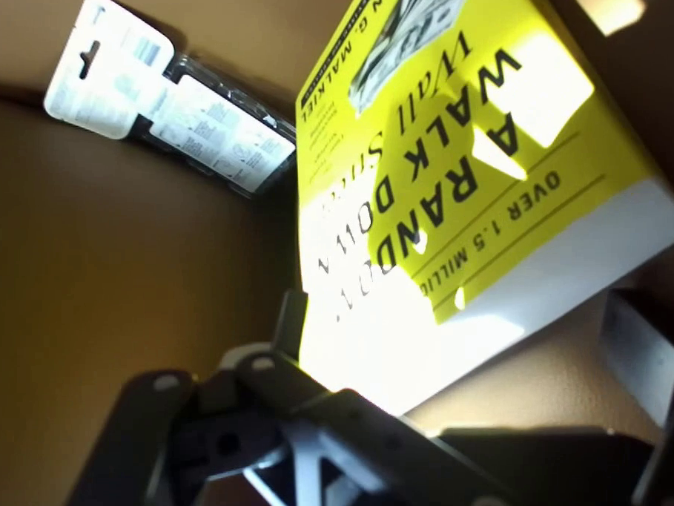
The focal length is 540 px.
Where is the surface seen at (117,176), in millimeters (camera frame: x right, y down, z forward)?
(-158, -55, 401)

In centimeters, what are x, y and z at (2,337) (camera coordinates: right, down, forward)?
(-17.8, 4.5, 29.8)

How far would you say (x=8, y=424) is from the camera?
0.902ft

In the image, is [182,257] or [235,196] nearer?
[182,257]

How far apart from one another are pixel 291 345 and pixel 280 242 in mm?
319

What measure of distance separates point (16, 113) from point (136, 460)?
383 millimetres

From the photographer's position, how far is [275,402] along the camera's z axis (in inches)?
4.05

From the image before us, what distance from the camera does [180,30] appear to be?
1.209 ft

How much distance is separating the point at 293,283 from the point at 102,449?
332mm

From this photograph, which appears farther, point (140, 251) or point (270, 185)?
point (270, 185)

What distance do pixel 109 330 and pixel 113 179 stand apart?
0.402 ft

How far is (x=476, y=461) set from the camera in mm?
88

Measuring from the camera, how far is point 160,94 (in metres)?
0.395

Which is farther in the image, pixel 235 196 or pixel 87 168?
pixel 235 196

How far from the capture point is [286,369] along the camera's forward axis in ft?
0.374

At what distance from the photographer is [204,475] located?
0.115 m

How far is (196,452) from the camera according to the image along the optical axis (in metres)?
0.112

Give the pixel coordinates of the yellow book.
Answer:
(461, 192)
